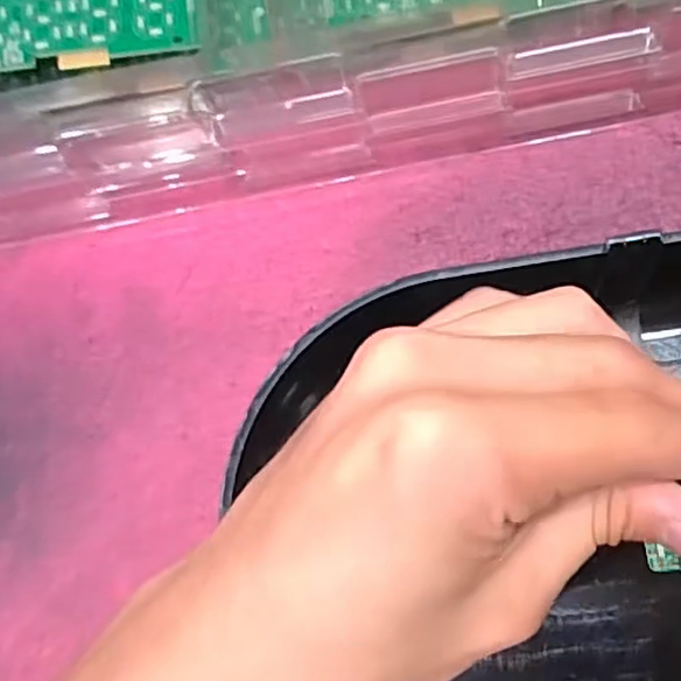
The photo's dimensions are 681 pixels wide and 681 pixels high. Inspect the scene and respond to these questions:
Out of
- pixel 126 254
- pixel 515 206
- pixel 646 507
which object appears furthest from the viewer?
pixel 126 254

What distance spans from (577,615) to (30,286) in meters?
0.229

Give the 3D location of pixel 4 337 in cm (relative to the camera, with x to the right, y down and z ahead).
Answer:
(-12.1, 0.0, 28.8)

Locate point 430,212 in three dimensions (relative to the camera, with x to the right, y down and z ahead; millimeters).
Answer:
(34, -46, 261)

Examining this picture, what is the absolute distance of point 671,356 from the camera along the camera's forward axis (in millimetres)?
224

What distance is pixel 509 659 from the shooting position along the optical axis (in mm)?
209

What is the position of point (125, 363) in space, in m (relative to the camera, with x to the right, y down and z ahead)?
(-0.075, 0.009, 0.272)

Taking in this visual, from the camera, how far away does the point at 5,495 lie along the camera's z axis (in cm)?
27.1

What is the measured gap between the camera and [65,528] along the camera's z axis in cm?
26.1

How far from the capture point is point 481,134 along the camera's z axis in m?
0.263

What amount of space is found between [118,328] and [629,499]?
19.8 centimetres

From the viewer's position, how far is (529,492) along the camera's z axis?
123 mm

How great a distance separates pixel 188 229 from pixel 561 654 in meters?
0.198

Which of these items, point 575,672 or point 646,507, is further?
point 575,672

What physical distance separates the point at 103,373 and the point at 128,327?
0.062 ft

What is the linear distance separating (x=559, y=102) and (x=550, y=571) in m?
0.178

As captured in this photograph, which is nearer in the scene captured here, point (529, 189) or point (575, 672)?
point (575, 672)

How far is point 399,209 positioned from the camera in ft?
0.861

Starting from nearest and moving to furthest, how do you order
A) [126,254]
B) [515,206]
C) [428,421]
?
[428,421], [515,206], [126,254]

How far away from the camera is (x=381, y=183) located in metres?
0.268

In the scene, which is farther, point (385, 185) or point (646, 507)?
point (385, 185)

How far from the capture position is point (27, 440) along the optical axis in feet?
0.894

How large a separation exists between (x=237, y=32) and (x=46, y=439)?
16.1cm
